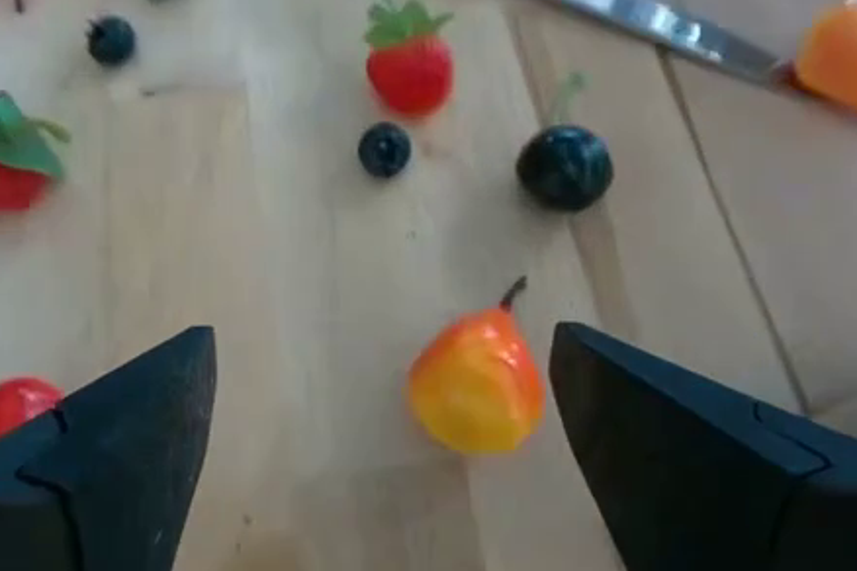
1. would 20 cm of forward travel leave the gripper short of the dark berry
No
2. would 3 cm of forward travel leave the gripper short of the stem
Yes
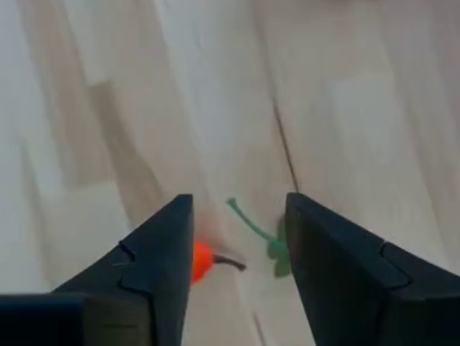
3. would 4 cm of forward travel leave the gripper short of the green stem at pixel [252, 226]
Yes
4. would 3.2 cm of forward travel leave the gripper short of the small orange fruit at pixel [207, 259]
Yes
